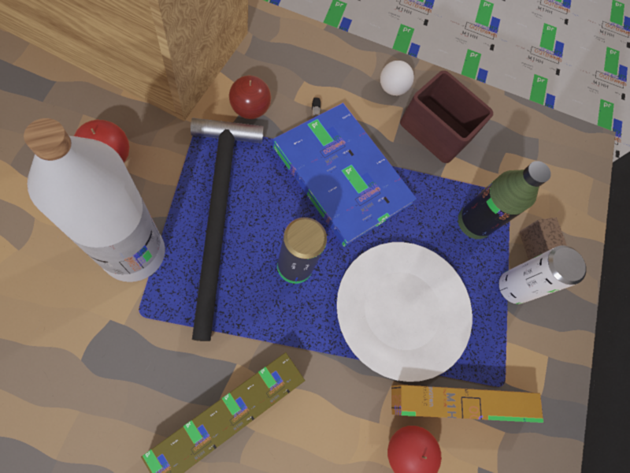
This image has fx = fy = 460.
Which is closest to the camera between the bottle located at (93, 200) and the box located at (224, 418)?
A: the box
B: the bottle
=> B
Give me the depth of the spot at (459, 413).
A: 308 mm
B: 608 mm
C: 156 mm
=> B
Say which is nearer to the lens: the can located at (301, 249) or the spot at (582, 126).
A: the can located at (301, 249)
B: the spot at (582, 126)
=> A
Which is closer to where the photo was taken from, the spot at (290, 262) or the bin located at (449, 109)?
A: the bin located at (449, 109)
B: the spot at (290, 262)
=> B
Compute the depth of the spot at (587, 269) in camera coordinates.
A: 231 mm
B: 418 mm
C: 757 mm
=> C
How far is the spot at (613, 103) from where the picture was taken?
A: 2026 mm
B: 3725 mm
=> A
